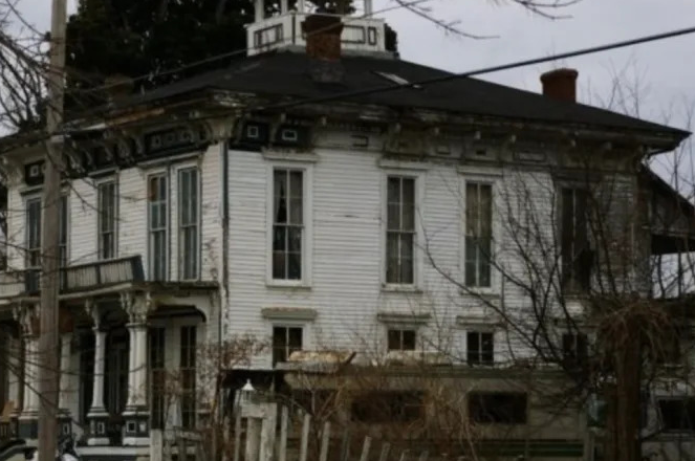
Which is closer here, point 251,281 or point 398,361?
point 398,361

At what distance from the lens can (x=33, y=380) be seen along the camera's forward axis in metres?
12.2

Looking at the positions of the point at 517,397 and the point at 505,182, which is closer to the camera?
the point at 517,397

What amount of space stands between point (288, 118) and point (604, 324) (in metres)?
10.7

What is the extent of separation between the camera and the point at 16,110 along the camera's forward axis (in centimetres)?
1074

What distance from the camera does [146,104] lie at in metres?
16.4

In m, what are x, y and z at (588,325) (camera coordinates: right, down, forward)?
(4.32, 1.70, 32.61)

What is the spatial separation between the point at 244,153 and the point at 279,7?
28.0ft

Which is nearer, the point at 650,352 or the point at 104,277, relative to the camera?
the point at 650,352

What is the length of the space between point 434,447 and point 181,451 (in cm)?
407

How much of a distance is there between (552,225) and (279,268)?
22.4 ft

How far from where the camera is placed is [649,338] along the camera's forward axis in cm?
3054

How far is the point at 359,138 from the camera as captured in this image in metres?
39.8

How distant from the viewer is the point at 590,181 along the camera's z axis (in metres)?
35.0

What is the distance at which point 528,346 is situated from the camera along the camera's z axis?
33.4 meters

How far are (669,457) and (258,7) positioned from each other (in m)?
17.2

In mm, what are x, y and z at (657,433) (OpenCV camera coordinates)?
(5521, 3610, 32372)

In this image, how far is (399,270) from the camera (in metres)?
40.6

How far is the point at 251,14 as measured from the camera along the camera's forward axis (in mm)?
54485

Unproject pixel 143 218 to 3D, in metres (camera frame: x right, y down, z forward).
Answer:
(-4.57, -0.27, 40.52)

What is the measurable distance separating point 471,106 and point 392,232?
138 inches
